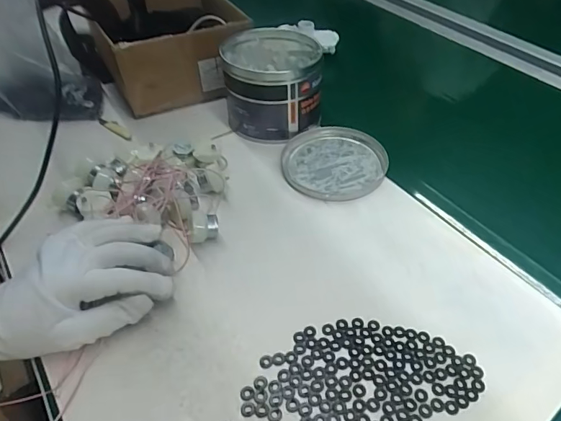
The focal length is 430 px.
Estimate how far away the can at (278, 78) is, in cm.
58.6
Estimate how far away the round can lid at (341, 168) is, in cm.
54.4
